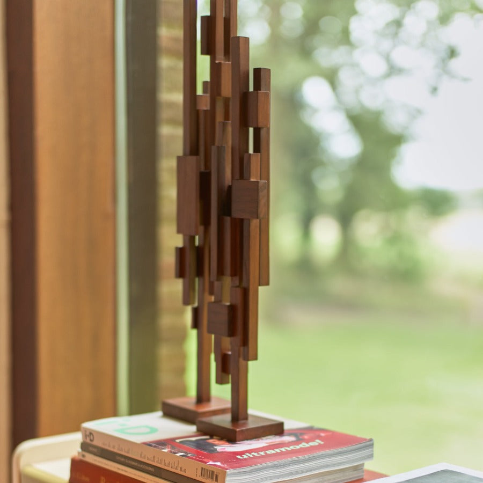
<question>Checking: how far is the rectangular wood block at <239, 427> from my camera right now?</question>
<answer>1.22 metres</answer>
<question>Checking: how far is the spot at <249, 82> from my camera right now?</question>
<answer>1.21 metres</answer>
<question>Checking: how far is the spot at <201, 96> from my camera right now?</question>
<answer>1.32 metres</answer>
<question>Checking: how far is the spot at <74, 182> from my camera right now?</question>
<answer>1.66 metres</answer>
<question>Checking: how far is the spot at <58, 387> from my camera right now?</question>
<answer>1.68 metres</answer>
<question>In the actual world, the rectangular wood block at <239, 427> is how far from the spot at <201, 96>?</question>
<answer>0.41 metres</answer>
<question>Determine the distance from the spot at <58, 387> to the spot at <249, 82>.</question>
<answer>0.69 metres</answer>
